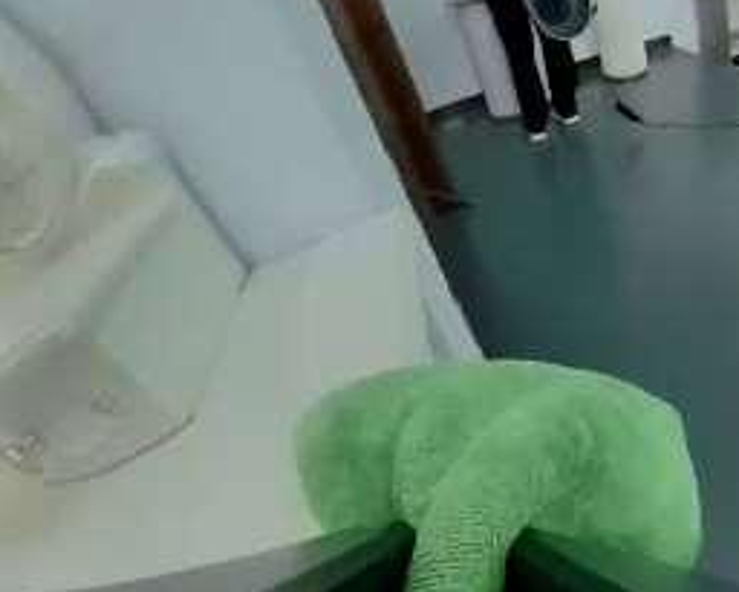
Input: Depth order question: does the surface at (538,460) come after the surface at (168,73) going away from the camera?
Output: nope
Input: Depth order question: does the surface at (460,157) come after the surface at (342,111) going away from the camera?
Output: yep
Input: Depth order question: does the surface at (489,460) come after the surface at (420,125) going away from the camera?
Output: nope
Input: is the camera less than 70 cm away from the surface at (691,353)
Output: nope
